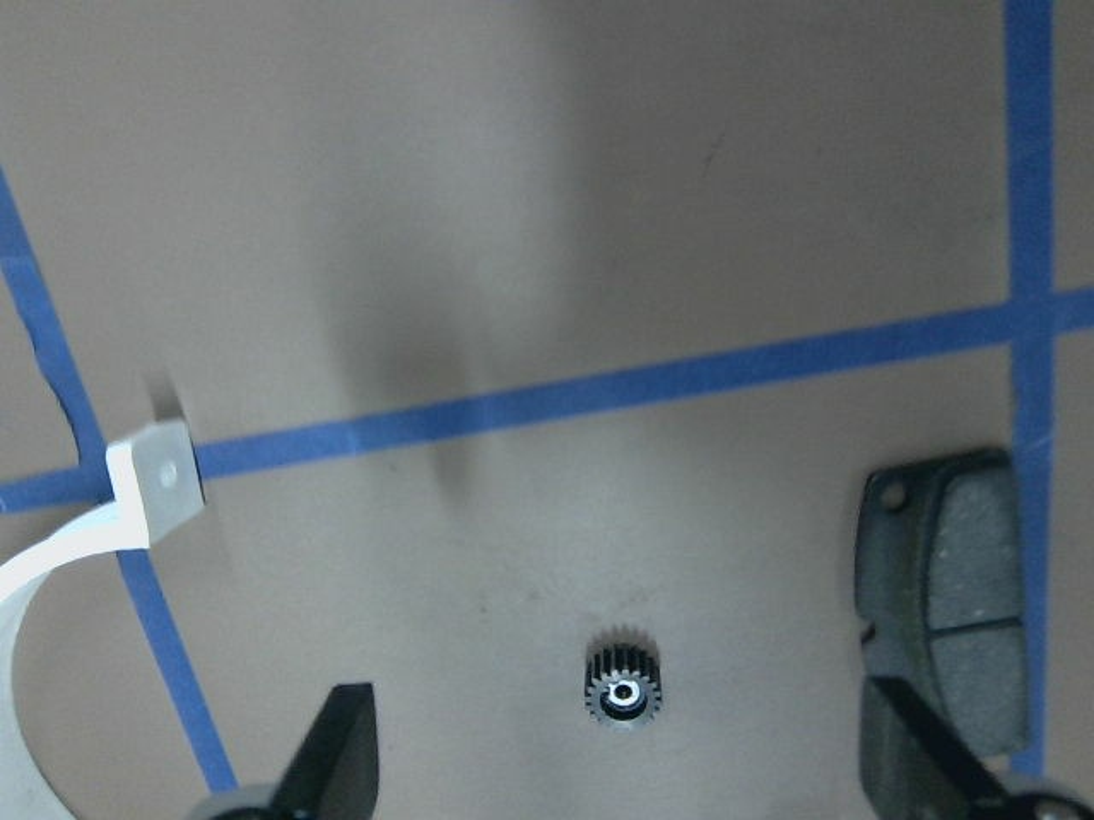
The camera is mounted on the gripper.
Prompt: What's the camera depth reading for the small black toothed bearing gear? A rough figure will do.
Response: 0.22 m

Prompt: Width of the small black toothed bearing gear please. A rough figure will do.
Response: 0.02 m

